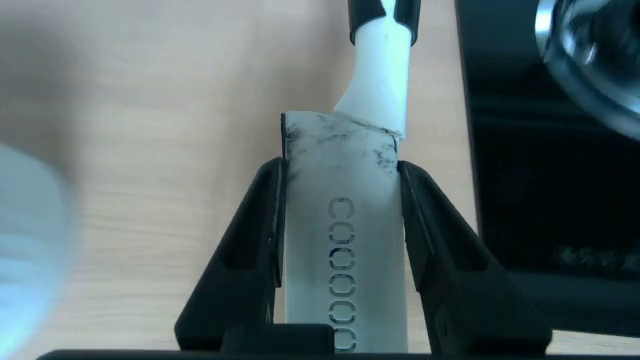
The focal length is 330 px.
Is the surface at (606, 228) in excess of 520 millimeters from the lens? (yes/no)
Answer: no
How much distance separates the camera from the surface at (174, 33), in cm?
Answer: Approximately 32.3 centimeters.
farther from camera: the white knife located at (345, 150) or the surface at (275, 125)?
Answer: Looks like the surface at (275, 125).
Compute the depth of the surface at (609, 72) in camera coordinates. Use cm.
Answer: Its depth is about 27.0 centimeters.
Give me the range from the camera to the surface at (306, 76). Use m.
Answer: 0.298 meters.
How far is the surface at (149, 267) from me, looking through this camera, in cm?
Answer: 23.3 centimeters, roughly.
